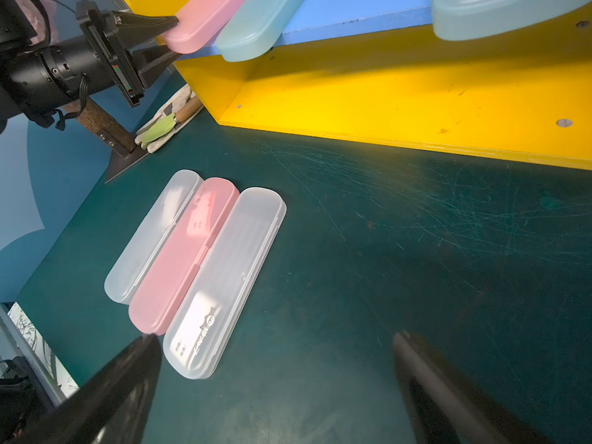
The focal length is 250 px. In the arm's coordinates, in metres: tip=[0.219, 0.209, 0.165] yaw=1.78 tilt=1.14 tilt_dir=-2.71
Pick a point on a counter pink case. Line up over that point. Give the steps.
Counter pink case: at (165, 284)
Going straight down, the gripper lands at: (357, 380)
Offset right in the picture ~ -0.231 m
Offset up in the picture ~ 0.105 m
Picture right, in the arm's axes = (cos(yaw), sin(yaw)) = (cos(1.78), sin(1.78)) = (-0.208, 0.978)
Picture up, in the arm's axes = (-sin(yaw), cos(yaw)) = (-0.978, -0.208)
Move = offset right * picture right + offset up * picture up = -0.231 * (-0.208, 0.978) + 0.105 * (-0.978, -0.208) = (-0.055, -0.248) m
New position = tip + move = (0.219, 0.209) + (-0.055, -0.248) = (0.164, -0.039) m
Distance to move = sqrt((-0.055)**2 + (-0.248)**2) = 0.254 m
Lined up before moving (within 0.02 m)? 0.254 >= 0.02, so no
